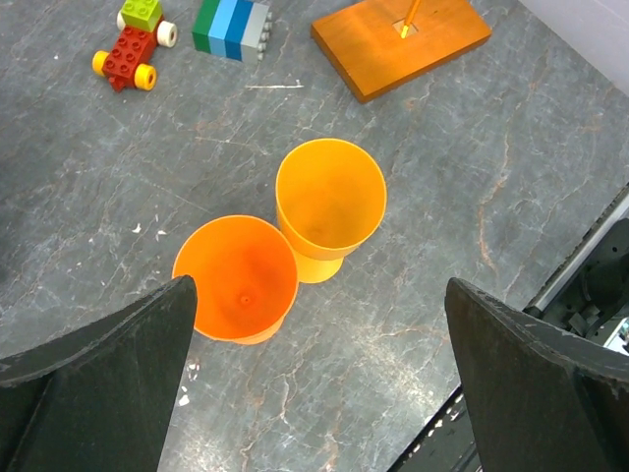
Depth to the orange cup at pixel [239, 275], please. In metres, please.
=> ~0.368m
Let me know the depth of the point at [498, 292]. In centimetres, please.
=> ~47.0cm
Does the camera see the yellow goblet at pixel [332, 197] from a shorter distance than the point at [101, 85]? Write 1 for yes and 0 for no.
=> 1
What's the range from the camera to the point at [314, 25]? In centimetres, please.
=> ~52.3cm
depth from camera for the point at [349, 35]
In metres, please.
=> ~0.523m
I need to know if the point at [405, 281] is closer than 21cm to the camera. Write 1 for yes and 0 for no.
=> 0
